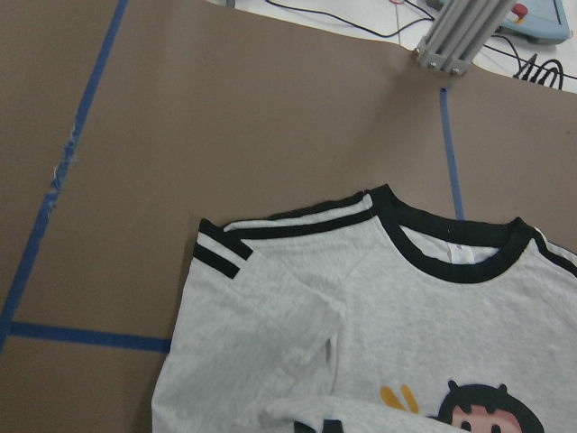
In camera coordinates, the surface at <82, 83> has a depth of 43.0 centimetres.
Between the surface at <181, 379> and the surface at <171, 59>, the one closer to the camera is the surface at <181, 379>.
From the lens, the surface at <378, 391> is about 34.1 centimetres away.
The surface at <181, 379> and the surface at <378, 391> sit about 15.6 centimetres from each other.
